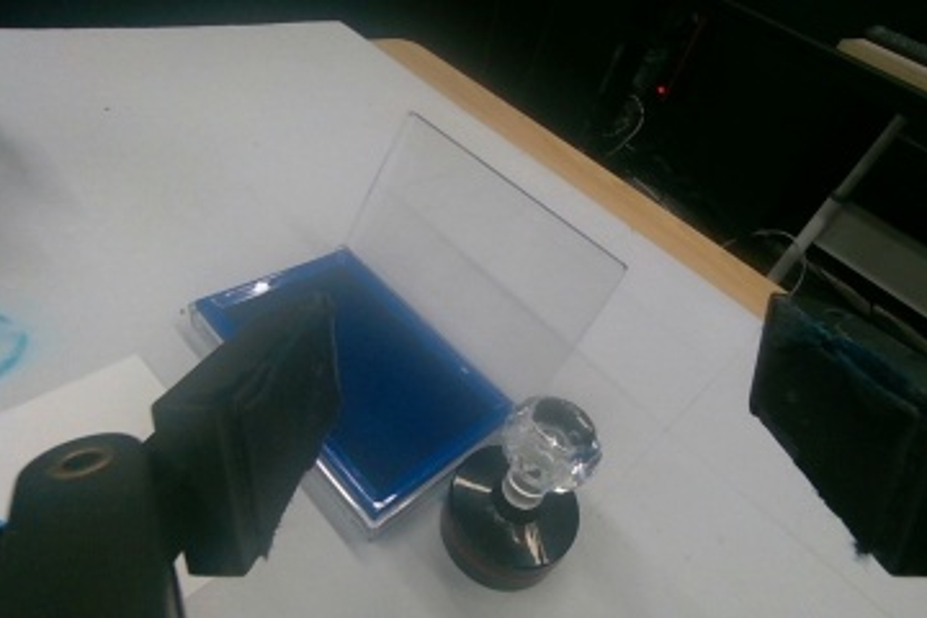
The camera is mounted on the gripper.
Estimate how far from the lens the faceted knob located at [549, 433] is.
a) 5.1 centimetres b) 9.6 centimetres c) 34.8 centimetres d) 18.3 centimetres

d

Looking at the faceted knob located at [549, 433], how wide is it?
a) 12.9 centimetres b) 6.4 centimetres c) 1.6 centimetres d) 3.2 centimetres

d

